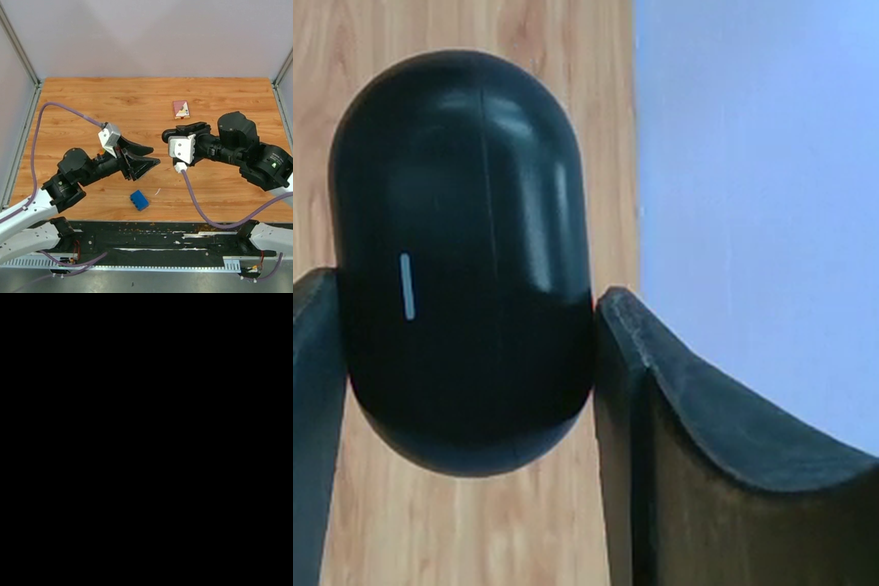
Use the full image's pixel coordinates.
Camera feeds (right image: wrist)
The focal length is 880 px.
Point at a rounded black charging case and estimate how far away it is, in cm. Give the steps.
Pixel: (461, 262)
Opposite edges: (445, 51), (480, 476)
Size in pixels = sqrt((480 - 445)**2 + (476 - 51)**2) = 426 px
True size ~ 6.5 cm
Depth = focal length * true size / size in pixels = 880 * 6.5 / 426 = 13.4 cm
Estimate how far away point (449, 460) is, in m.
0.132
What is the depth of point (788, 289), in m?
0.698
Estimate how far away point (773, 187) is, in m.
0.709
